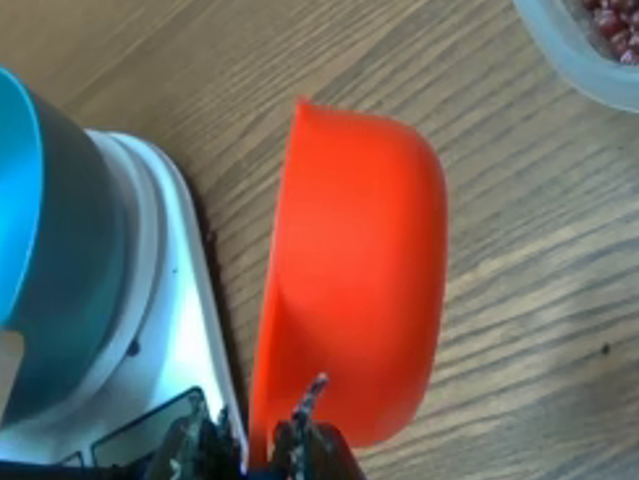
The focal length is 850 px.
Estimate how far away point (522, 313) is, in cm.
29.6
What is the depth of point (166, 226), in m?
0.386
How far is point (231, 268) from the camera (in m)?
0.386
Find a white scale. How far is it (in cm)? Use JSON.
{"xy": [100, 428], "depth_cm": 37.2}
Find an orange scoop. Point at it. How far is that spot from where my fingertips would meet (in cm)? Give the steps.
Where the fingertips would meet: pixel (281, 466), depth ≈ 9.5 cm
Orange scoop: pixel (357, 266), depth ≈ 12.8 cm
Ahead = object depth - fingertip depth = 12.8 - 9.5 = 3.3 cm
Right of the fingertips ≈ 1.1 cm
Down from the fingertips ≈ -1.8 cm
Distance = √(ahead² + right² + down²) = √(3.3² + 1.1² + (-1.8)²) = 3.9 cm
